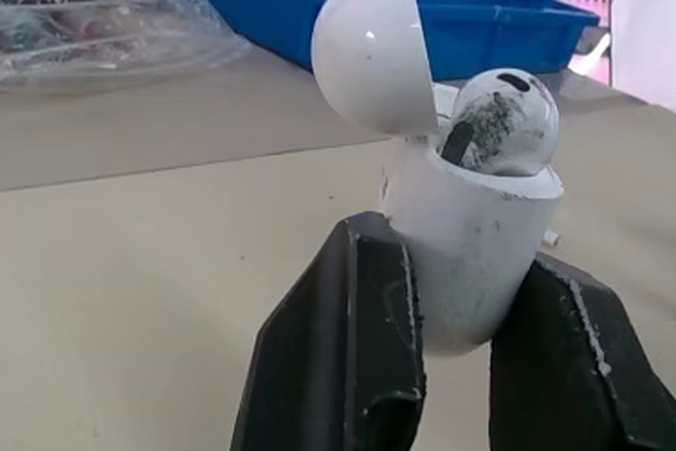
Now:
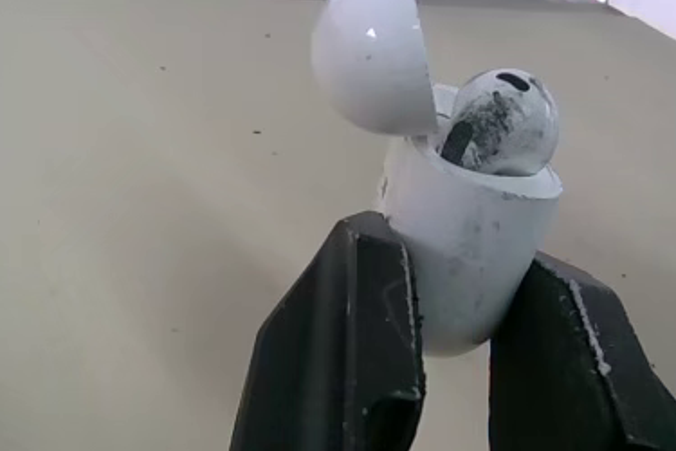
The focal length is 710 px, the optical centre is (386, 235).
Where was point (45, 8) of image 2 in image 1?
[118, 204]
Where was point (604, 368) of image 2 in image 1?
on the gripper
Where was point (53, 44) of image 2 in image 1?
[135, 248]
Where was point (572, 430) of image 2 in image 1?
on the gripper
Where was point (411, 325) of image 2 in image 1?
on the gripper
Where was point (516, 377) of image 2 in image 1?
on the gripper
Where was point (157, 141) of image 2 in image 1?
hidden
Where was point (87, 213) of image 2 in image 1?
out of view
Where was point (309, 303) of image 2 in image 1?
on the gripper
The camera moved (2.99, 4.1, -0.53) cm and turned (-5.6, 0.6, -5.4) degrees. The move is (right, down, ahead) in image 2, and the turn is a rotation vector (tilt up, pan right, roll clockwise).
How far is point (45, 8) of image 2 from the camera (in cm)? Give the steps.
In image 1: (118, 204)
Lens distortion: small
With the camera's turn undone = (118, 204) rotated by (5.6, -0.6, 5.4) degrees = (114, 108)
Disparity in y = 108 − 8 = 100 px
Pixels from centre = 108 − 235 = -127 px
Depth = (focal length × move down − pixels from centre × move ahead) ÷ disparity = (710 × 4.1 − (-127) × (-0.53)) ÷ 100 = (2911 − 67.31) ÷ 100 = 2843.69 ÷ 100 = 28.4 cm
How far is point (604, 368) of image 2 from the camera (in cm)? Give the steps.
In image 1: it moves with the camera, so can't triangulate
Estimated depth ≈ 6.8 cm
